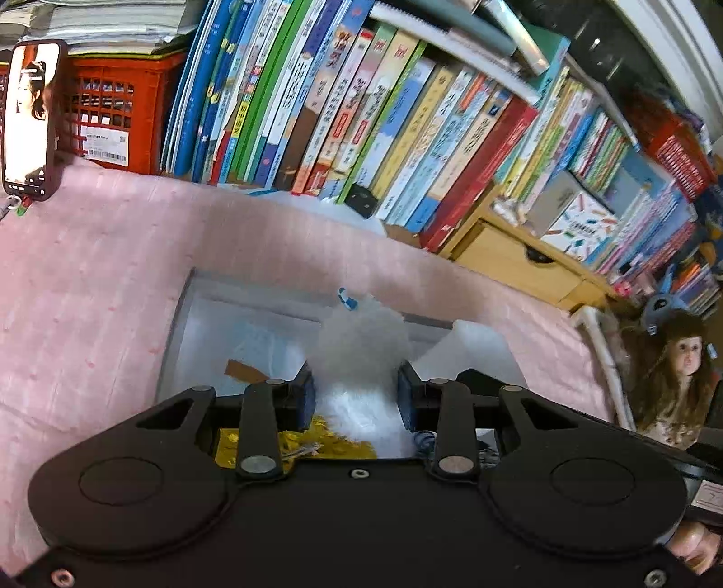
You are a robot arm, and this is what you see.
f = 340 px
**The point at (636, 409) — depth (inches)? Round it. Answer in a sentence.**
The estimated depth of the point at (636, 409) from the camera is 14 in.

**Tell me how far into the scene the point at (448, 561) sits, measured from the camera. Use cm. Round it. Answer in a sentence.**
Relative to the camera, the point at (448, 561) sits at a depth of 4 cm.

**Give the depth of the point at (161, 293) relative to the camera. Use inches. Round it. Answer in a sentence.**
The z-distance from the camera to the point at (161, 293) is 9 in.

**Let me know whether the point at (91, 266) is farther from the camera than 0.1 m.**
Yes.

